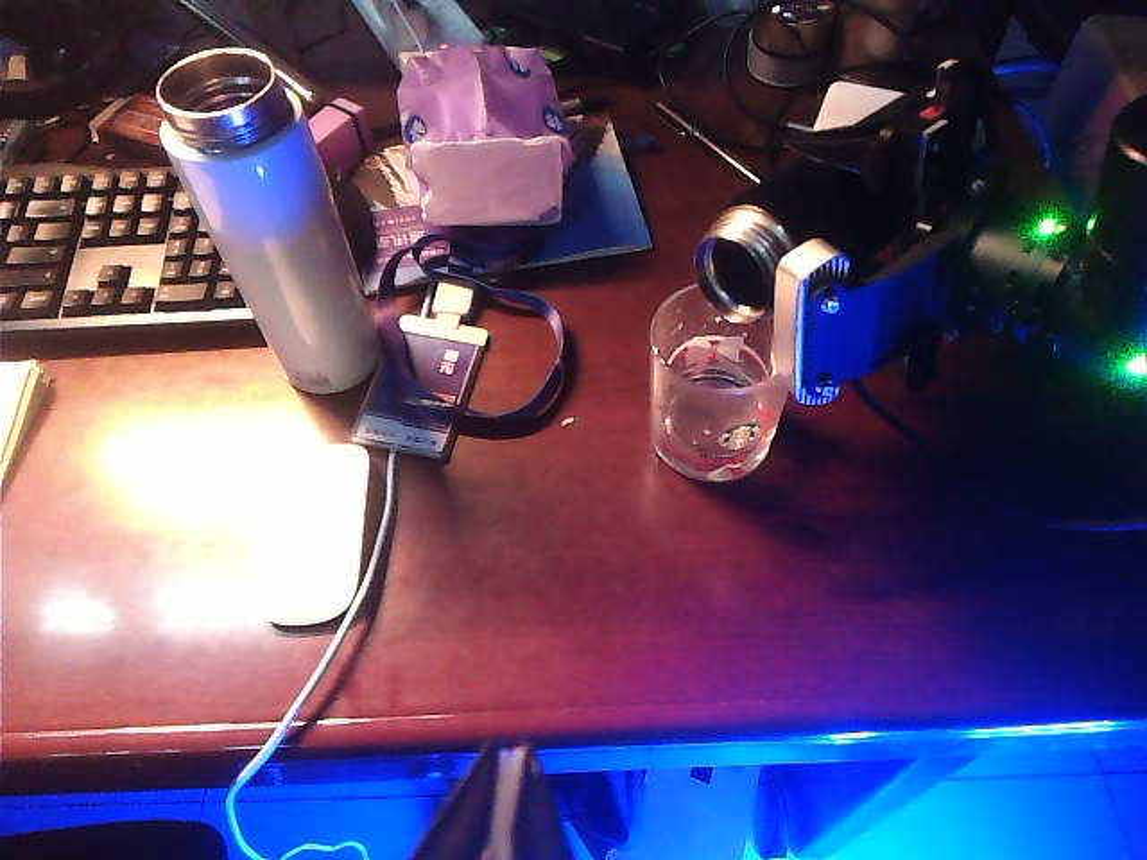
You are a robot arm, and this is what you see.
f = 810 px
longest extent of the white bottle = 0.21 m.
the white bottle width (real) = 0.06 m.
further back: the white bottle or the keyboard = The keyboard.
